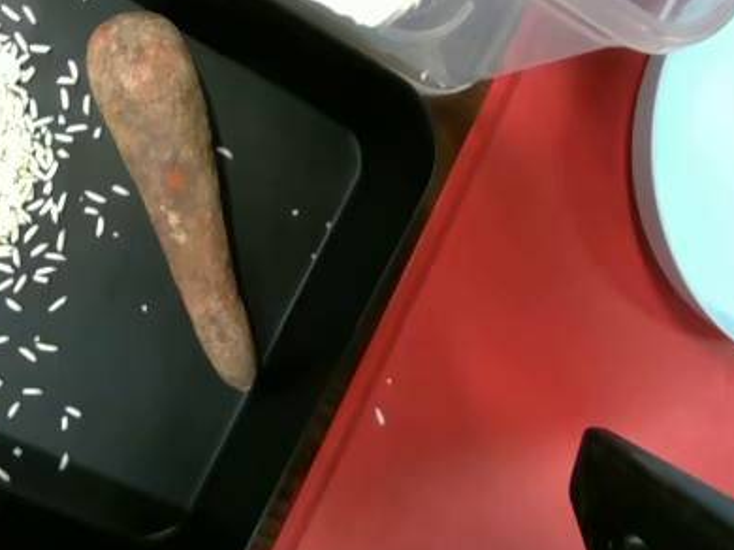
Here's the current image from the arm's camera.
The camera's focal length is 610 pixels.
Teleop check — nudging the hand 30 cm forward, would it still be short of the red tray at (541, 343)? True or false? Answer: false
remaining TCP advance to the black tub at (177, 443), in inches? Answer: approximately 4 in
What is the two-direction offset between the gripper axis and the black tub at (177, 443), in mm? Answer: 36 mm to the left, then 85 mm down
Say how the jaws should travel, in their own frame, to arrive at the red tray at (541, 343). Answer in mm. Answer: 105 mm to the right, then 71 mm down, then 132 mm forward
